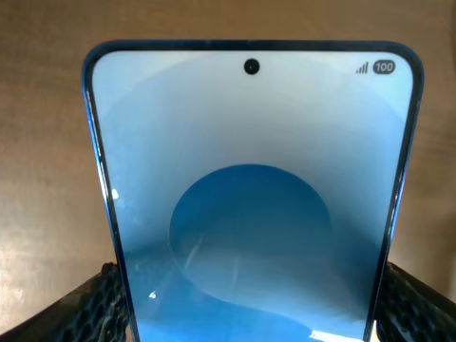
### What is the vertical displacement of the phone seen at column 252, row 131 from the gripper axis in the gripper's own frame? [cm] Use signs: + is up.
4.9

